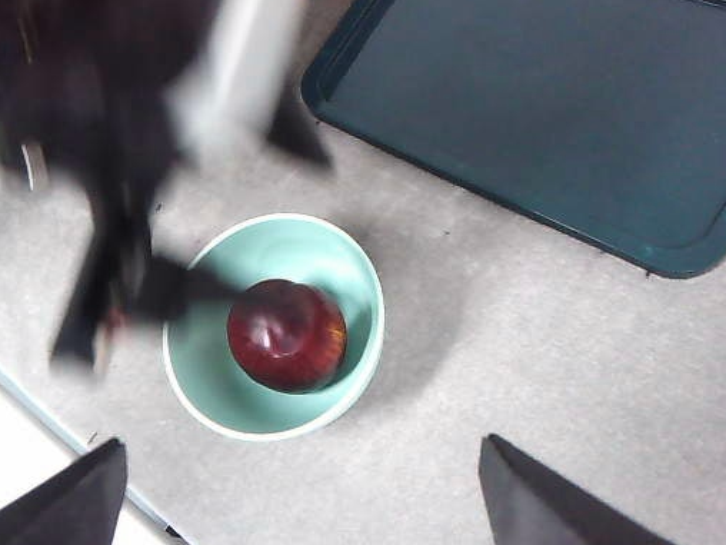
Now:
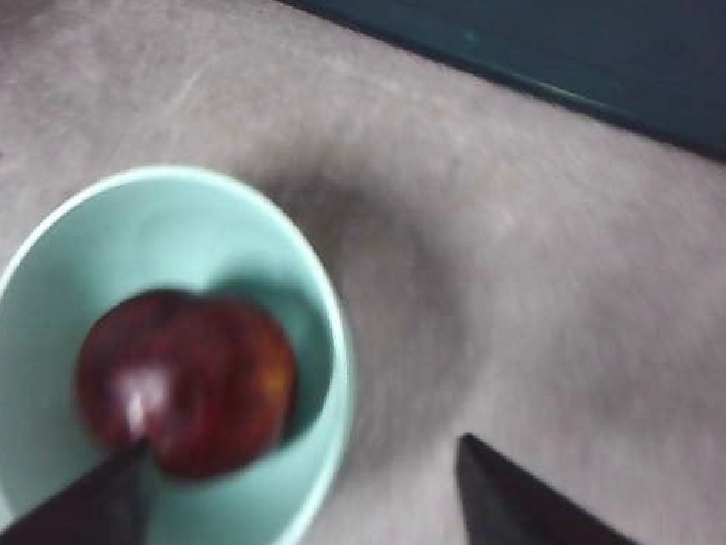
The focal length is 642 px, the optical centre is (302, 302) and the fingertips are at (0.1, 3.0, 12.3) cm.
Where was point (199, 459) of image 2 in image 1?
[295, 366]
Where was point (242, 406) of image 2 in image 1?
[322, 341]
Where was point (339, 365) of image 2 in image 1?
[374, 333]
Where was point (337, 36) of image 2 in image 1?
[385, 158]
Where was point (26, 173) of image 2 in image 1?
[179, 219]
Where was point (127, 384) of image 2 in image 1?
[261, 321]
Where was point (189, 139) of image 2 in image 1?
[287, 207]
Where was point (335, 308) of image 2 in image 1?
[378, 299]
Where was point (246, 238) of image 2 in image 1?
[326, 259]
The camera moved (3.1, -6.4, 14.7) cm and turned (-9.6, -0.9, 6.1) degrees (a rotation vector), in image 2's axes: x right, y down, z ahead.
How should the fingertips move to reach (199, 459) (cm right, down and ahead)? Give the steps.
In image 1: (295, 366)
Lens distortion: small
With the camera's turn undone = (295, 366) rotated by (9.6, 0.9, -6.1) degrees = (306, 258)
Disparity in y = 258 - 459 = -201 px
Pixels from centre = 258 - 302 = -44 px
Depth = (focal length × move down - pixels from centre × move ahead) / disparity = (642 × (-6.4) - (-44) × 14.7) / (-201) = (-4108.8 - (-646.8)) / (-201) = -3462 / (-201) = 17.2 cm
Right of the camera = (x - centre x) × depth / focal length = (199 - 302) × 17.2 / 642 = -2.8 cm
Down from the camera = (y - centre y) × depth / focal length = (459 - 302) × 17.2 / 642 = 4.2 cm
From the fingertips = (right, down, depth) - fingertips = (-2.8, 4.2, 17.2) - (0.1, 3.0, 12.3) = (-2.9, 1.2, 4.9) cm
Between the fingers? no
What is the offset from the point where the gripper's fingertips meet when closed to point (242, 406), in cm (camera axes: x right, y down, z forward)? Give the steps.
In image 1: (322, 341)
Lens distortion: small
With the camera's turn undone = (322, 341) rotated by (9.6, 0.9, -6.1) degrees = (331, 230)
Disparity in y = 230 - 406 = -176 px
Pixels from centre = 230 - 302 = -72 px
Depth = (focal length × move down - pixels from centre × move ahead) / disparity = (642 × (-6.4) - (-72) × 14.7) / (-176) = (-4108.8 - (-1058.4)) / (-176) = -3050.4 / (-176) = 17.3 cm
Right of the camera = (x - centre x) × depth / focal length = (242 - 302) × 17.3 / 642 = -1.6 cm
Down from the camera = (y - centre y) × depth / focal length = (406 - 302) × 17.3 / 642 = 2.8 cm
From the fingertips = (right, down, depth) - fingertips = (-1.6, 2.8, 17.3) - (0.1, 3.0, 12.3) = (-1.7, -0.2, 5.0) cm
Between the fingers? no
